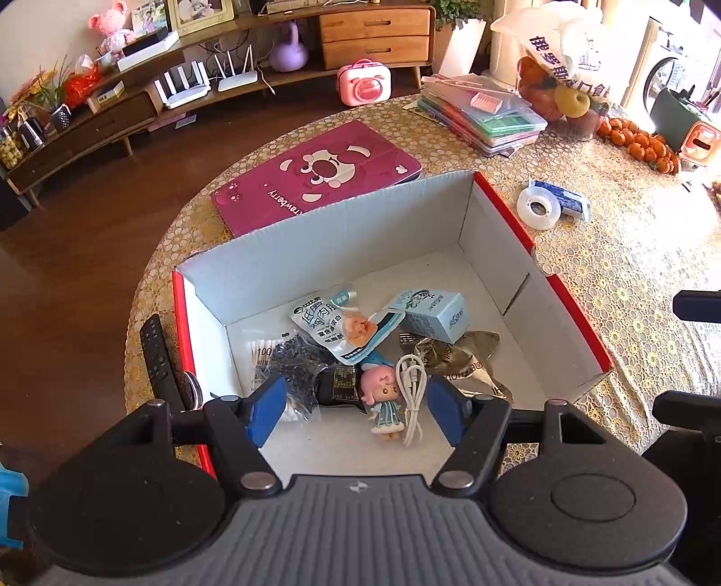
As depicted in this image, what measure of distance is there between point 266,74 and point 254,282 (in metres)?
1.530

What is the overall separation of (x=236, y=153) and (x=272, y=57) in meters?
0.523

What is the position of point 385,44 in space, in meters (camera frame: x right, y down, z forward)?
(0.128, -1.164, 1.215)

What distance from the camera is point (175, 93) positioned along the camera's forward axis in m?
1.306

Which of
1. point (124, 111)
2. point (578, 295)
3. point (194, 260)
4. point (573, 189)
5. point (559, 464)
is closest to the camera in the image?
point (559, 464)

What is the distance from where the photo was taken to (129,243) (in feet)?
3.687

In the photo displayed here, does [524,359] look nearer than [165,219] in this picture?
Yes

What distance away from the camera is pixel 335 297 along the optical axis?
33.7cm

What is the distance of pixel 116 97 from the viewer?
3.636ft

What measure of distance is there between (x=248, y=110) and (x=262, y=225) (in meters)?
1.458

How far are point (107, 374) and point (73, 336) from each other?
28.5 cm

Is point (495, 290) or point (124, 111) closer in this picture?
point (495, 290)

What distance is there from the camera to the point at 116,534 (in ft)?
0.117

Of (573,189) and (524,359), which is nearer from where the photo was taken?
(524,359)

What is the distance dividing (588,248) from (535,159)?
17.9 cm

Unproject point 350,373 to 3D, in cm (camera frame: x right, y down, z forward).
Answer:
(-0.6, 6.0, 27.5)

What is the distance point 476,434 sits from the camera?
0.259 feet

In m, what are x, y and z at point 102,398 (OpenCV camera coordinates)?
(-0.841, 0.324, 0.842)

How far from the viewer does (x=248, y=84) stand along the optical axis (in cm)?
130.5

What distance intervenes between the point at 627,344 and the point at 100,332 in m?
1.396

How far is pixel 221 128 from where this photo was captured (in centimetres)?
141.7

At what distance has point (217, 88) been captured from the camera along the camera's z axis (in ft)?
4.327

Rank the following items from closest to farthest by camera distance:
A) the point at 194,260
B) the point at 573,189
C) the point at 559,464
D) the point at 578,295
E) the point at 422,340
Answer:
the point at 559,464 → the point at 194,260 → the point at 422,340 → the point at 578,295 → the point at 573,189
